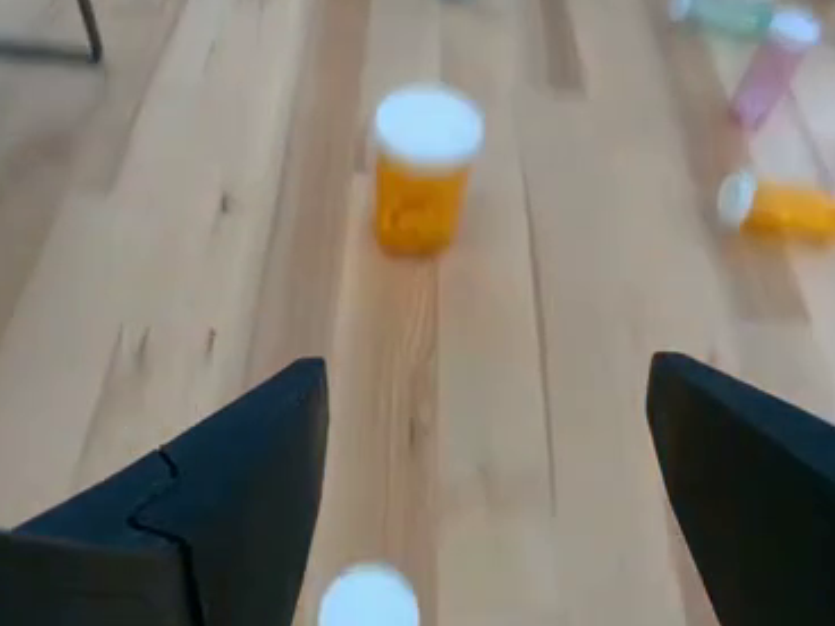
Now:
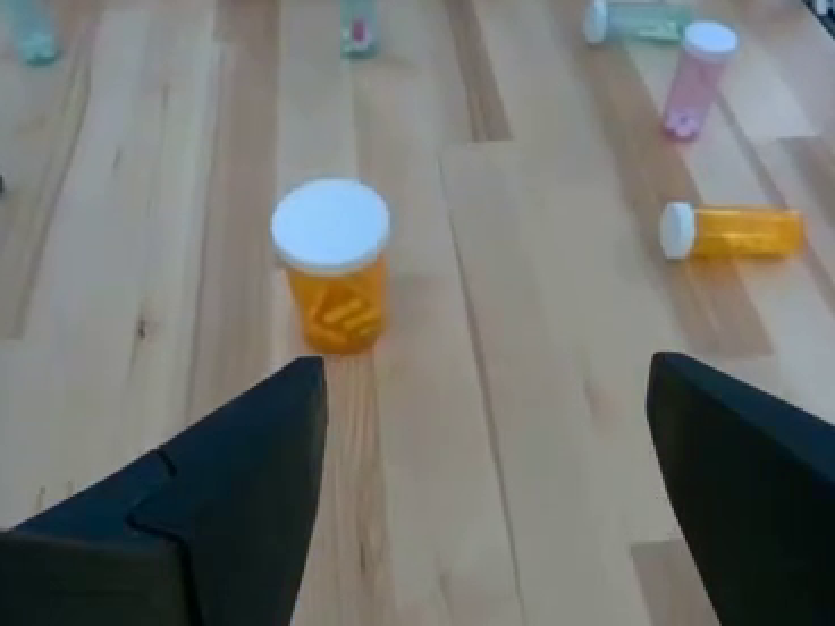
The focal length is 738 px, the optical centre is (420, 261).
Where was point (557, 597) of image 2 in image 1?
[586, 497]
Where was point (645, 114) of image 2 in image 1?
[715, 97]
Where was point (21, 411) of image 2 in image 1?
[107, 258]
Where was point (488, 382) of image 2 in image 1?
[543, 304]
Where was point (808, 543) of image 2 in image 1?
on the gripper
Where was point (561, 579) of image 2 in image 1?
[592, 483]
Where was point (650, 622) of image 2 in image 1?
[668, 532]
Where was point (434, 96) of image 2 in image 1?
[517, 45]
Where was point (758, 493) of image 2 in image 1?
on the gripper
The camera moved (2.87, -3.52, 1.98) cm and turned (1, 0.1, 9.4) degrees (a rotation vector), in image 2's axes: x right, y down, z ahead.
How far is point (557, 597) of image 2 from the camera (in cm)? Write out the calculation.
In image 1: (586, 497)
Lens distortion: small
Corrected for the turn = (586, 497) rotated by (-1, -0.1, -9.4) degrees = (623, 481)
Shift in y = 481 − 597 = -116 px
Pixels from centre = 481 − 261 = 220 px
Depth = (focal length × move down − pixels from centre × move ahead) ÷ shift = (738 × (-3.52) − 220 × 1.98) ÷ (-116) = (-2597.76 − 435.6) ÷ (-116) = -3033.36 ÷ (-116) = 26.1 cm
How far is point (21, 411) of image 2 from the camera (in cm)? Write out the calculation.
In image 1: (107, 258)
Lens distortion: small
Corrected for the turn = (107, 258) rotated by (-1, -0.1, -9.4) degrees = (110, 322)
Shift in x = 110 − 21 = 89 px
Pixels from centre = 110 − 420 = -310 px
Depth = (focal length × move right − pixels from centre × move ahead) ÷ shift = (738 × 2.87 − (-310) × 1.98) ÷ 89 = (2118.06 − (-613.8)) ÷ 89 = 2731.86 ÷ 89 = 30.7 cm
